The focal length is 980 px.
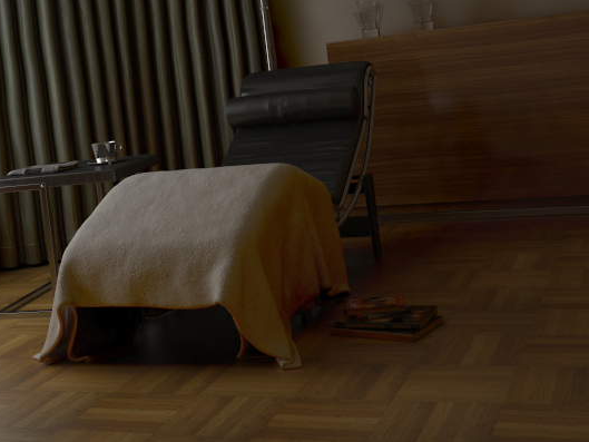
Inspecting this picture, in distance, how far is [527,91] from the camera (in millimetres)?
4478

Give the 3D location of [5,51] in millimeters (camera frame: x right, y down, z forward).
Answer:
(-1358, -785, 4488)

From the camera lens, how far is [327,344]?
2.98 m

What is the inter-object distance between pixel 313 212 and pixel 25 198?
1.86 metres

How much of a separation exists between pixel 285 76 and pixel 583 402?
7.47ft

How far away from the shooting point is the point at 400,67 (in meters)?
4.64

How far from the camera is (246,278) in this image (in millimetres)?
2806

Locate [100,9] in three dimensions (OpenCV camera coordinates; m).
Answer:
(-0.94, -1.02, 4.67)

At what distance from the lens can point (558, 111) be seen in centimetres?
445

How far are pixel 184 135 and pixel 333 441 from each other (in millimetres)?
2944

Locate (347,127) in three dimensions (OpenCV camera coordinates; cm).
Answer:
(22, -38, 403)

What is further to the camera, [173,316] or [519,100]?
[519,100]

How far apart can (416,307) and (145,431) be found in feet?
3.36

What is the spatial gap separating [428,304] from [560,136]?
1.54 m

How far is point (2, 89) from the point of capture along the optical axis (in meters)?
4.57

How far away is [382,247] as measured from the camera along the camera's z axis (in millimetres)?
4260

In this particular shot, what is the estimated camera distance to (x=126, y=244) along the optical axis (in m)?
2.92

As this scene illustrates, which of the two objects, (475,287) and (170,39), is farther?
(170,39)

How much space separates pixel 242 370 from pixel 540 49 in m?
2.34

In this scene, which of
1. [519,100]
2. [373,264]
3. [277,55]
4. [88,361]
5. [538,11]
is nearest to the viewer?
[88,361]

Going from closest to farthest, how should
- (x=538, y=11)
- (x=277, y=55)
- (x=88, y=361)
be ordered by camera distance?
(x=88, y=361), (x=538, y=11), (x=277, y=55)

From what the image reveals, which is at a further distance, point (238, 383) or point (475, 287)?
point (475, 287)

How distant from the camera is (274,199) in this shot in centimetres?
301
